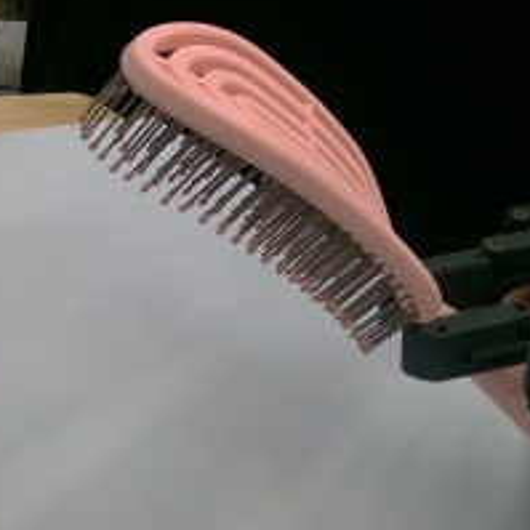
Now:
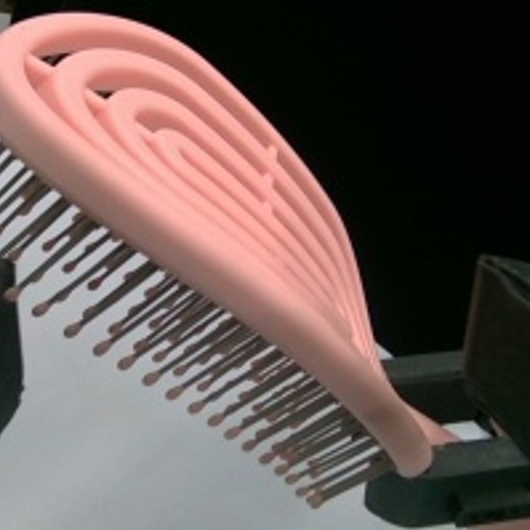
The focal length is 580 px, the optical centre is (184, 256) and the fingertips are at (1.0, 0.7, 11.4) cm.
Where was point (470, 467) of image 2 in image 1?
[480, 323]
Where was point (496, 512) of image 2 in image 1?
[500, 357]
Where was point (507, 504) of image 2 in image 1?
[507, 350]
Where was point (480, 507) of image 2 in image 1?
[487, 353]
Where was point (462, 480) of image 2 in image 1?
[473, 335]
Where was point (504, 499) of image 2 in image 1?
[505, 347]
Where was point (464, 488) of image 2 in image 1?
[475, 342]
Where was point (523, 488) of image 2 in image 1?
[518, 338]
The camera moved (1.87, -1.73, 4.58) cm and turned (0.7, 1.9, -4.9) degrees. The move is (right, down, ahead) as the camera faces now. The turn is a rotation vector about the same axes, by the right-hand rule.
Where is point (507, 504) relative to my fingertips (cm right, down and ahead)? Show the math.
In image 1: (507, 350)
Lens distortion: small
With the camera's turn undone = (507, 350) rotated by (-0.7, -1.9, 4.9) degrees = (474, 382)
Disparity in y = 382 - 504 = -122 px
Pixels from centre = 382 - 256 = 126 px
Depth = (focal length * move down - pixels from centre * move ahead) / disparity = (580 * (-1.73) - 126 * 4.58) / (-122) = (-1003.4 - 577.08) / (-122) = -1580.48 / (-122) = 13.0 cm
Right of the camera = (x - centre x) * depth / focal length = (507 - 184) * 13.0 / 580 = 7.2 cm
Down from the camera = (y - centre y) * depth / focal length = (504 - 256) * 13.0 / 580 = 5.6 cm
Offset = (right, down, depth) - fingertips = (7.2, 5.6, 13.0) - (1.0, 0.7, 11.4) = (6.2, 4.9, 1.6) cm
Would closing now pinch that exact spot? no
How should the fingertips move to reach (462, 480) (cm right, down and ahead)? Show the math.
In image 1: (473, 335)
Lens distortion: small
With the camera's turn undone = (473, 335) rotated by (-0.7, -1.9, 4.9) degrees = (442, 364)
Disparity in y = 364 - 480 = -116 px
Pixels from centre = 364 - 256 = 108 px
Depth = (focal length * move down - pixels from centre * move ahead) / disparity = (580 * (-1.73) - 108 * 4.58) / (-116) = (-1003.4 - 494.64) / (-116) = -1498.04 / (-116) = 12.9 cm
Right of the camera = (x - centre x) * depth / focal length = (462 - 184) * 12.9 / 580 = 6.2 cm
Down from the camera = (y - centre y) * depth / focal length = (480 - 256) * 12.9 / 580 = 5.0 cm
Offset = (right, down, depth) - fingertips = (6.2, 5.0, 12.9) - (1.0, 0.7, 11.4) = (5.2, 4.3, 1.5) cm
Would closing now pinch that exact spot? no
